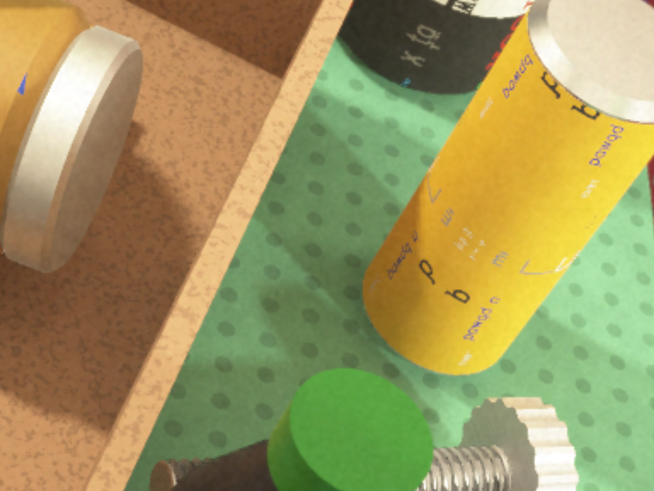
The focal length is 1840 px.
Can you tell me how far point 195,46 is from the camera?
0.649 meters

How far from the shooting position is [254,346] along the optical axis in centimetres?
57.9

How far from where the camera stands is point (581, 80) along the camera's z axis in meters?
0.503

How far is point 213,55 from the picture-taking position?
2.132ft

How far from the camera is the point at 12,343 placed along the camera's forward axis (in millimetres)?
542

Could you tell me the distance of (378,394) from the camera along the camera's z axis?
14.26 inches

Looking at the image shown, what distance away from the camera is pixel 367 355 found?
593 millimetres

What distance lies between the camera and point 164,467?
1.640 feet

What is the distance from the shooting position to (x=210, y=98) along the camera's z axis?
63.6 centimetres
